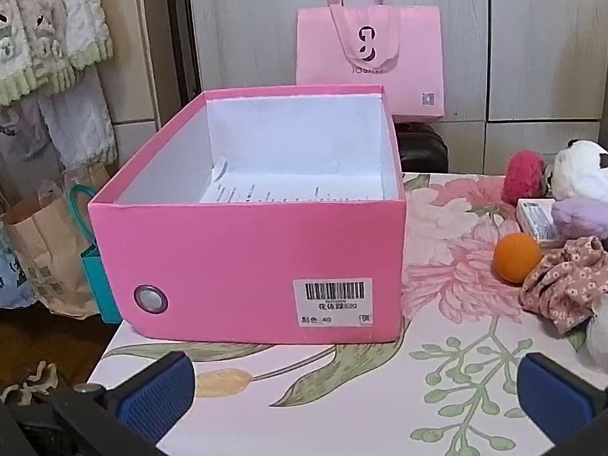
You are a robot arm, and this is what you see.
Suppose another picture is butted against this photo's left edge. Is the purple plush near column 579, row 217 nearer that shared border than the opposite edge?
No.
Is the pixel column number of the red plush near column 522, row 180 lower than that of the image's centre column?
No.
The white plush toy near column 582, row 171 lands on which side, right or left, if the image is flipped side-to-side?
Left.
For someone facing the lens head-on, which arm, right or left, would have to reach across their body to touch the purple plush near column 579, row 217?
Right.
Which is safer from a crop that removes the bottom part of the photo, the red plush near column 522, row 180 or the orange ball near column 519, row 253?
The red plush.
